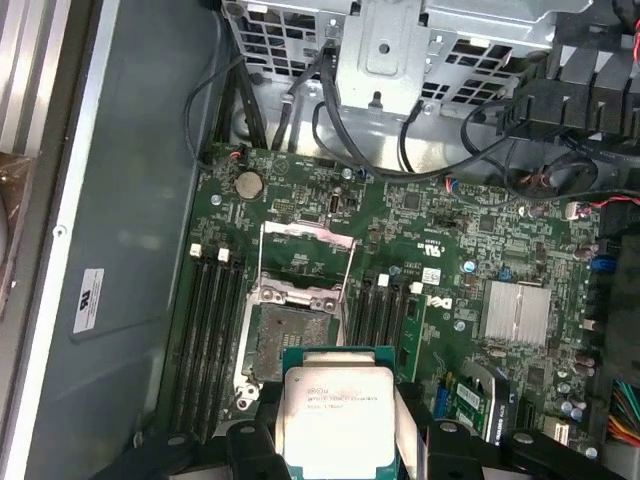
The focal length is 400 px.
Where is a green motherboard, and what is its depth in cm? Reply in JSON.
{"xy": [452, 282], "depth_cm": 29.5}
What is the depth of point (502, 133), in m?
0.254
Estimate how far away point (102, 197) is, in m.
0.181
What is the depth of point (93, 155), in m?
0.167
